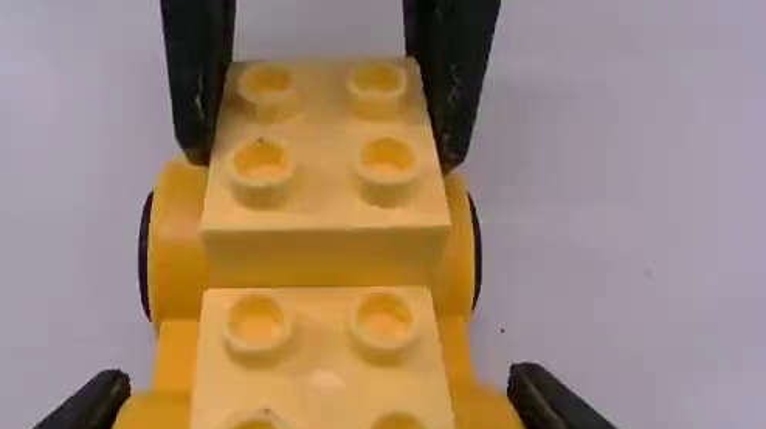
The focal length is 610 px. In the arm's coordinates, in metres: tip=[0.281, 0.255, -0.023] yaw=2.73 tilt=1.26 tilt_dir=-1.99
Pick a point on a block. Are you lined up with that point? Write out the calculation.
Block: pixel (323, 422)
Spot straight below the gripper: (327, 403)
Error right in the image ~ -0.001 m
Error up in the image ~ -0.013 m
Image right, in the arm's axes = (cos(yaw), sin(yaw)) = (cos(2.73), sin(2.73)) = (-0.916, 0.400)
Image up, in the arm's axes = (-sin(yaw), cos(yaw)) = (-0.400, -0.916)
Move = error right * image right + error up * image up = -0.001 * (-0.916, 0.400) + (-0.013) * (-0.400, -0.916) = (0.006, 0.012) m
Target = tip + move = (0.281, 0.255) + (0.006, 0.012) = (0.287, 0.267) m
Length of the move = sqrt(0.006**2 + 0.012**2) = 0.013 m
Lined up (within 0.02 m)? 0.013 < 0.02, so yes
